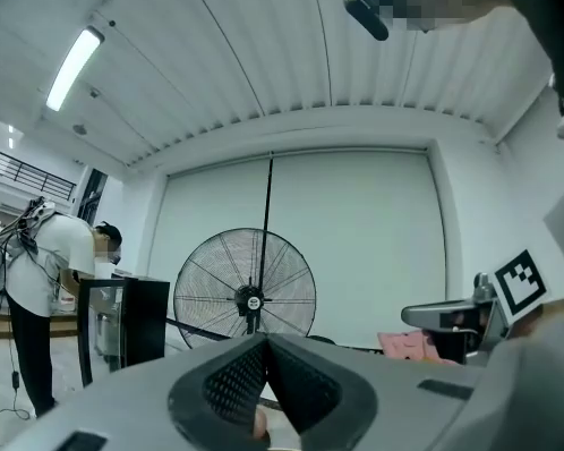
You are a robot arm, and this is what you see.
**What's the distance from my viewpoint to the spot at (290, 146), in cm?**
Depth: 215.1 cm.

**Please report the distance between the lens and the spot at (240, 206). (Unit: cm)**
The spot at (240, 206) sits about 216.9 cm away.

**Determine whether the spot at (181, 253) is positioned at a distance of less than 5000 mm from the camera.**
yes

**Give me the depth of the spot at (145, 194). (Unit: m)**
Depth: 2.511 m.

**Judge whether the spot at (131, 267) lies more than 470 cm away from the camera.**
no

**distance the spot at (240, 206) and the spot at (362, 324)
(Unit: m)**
Roughly 1.913 m in a straight line.

